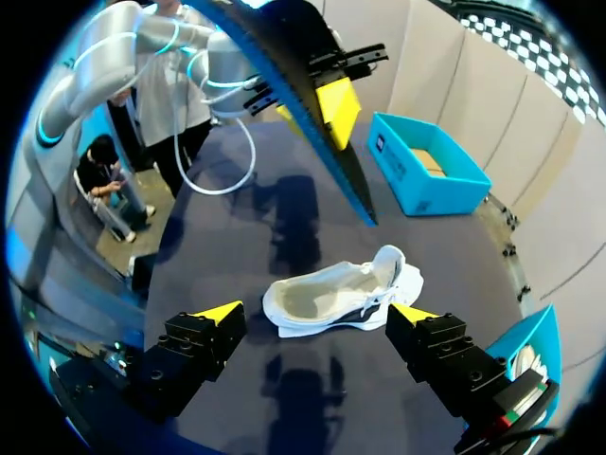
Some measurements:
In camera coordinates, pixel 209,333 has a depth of 6.5 centimetres.
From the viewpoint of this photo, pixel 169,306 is 30.9 centimetres away.
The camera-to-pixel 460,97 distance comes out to 132.1 centimetres.
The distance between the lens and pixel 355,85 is 137.1 centimetres.
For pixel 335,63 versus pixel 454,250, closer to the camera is pixel 335,63.
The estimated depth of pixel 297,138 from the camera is 68.5 centimetres.
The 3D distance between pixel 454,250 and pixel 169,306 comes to 69.1 centimetres.
